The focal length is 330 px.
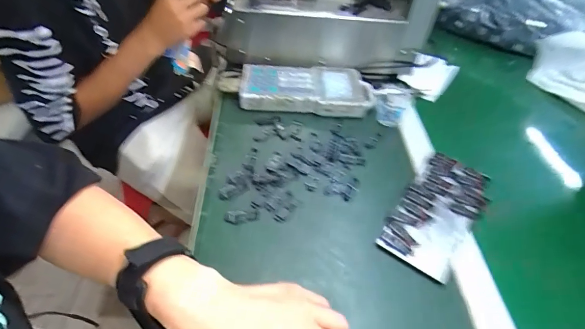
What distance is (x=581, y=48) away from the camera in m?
0.636

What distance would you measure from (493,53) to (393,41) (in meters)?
0.343

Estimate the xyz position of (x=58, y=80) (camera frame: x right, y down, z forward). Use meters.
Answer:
(-0.394, -0.142, 0.564)

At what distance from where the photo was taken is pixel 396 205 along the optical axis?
42.8 cm

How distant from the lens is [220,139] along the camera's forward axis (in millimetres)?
499

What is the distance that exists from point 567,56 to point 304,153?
574 mm

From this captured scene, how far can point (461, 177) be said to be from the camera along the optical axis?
0.472m

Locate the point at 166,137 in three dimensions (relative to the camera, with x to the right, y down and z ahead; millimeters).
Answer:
(-266, -58, 709)

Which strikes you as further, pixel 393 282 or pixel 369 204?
pixel 369 204

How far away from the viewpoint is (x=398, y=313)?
348mm

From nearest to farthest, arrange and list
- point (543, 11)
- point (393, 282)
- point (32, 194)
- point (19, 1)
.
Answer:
point (32, 194) → point (393, 282) → point (19, 1) → point (543, 11)

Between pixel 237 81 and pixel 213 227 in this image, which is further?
pixel 237 81

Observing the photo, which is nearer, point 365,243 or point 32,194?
point 32,194

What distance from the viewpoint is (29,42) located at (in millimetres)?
521

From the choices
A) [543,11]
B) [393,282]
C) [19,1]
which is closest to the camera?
[393,282]

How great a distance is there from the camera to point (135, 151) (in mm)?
654

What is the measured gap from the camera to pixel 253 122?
1.737 feet

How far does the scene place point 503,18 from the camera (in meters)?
0.761

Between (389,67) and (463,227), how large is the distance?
1.060 feet

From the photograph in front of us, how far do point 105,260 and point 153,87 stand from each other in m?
0.474

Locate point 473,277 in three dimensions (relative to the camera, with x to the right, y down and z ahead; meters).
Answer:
(0.207, 0.129, 0.383)

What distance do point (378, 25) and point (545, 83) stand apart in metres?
0.377

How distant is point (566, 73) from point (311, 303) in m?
0.699
